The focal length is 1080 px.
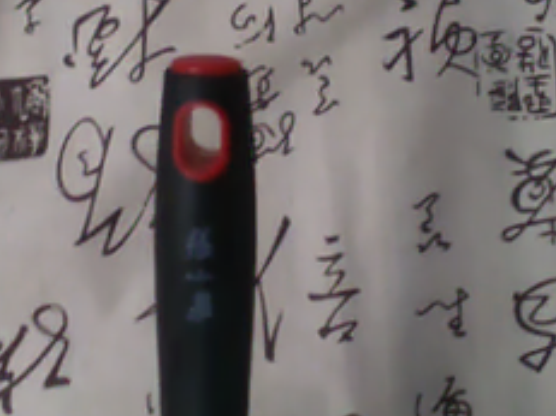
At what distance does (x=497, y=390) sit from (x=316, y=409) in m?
0.06

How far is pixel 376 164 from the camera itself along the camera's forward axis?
1.269 ft

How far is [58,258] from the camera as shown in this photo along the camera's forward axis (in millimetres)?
389

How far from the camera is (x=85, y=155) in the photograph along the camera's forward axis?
38.0cm

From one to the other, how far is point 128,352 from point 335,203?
3.62 inches

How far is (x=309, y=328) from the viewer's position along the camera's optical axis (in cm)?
39.1

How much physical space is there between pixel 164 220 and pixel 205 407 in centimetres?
4.9

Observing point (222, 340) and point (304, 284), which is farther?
point (304, 284)

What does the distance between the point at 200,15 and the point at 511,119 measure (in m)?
0.12

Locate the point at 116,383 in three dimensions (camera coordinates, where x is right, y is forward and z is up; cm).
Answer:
(-5.8, 39.5, -6.3)

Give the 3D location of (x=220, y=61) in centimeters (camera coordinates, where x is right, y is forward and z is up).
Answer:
(-1.4, 26.2, 3.6)

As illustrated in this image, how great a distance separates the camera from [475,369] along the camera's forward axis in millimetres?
391

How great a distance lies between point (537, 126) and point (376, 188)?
0.06 m

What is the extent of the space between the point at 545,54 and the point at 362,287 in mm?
104

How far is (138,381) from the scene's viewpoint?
394 mm

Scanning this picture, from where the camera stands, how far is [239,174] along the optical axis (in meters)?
0.27

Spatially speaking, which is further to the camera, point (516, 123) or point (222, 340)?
point (516, 123)

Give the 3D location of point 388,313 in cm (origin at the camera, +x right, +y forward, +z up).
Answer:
(3.9, 39.0, -3.7)

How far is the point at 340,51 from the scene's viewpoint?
1.253ft

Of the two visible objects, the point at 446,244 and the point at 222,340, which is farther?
the point at 446,244

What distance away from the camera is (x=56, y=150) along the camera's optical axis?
38.4 centimetres
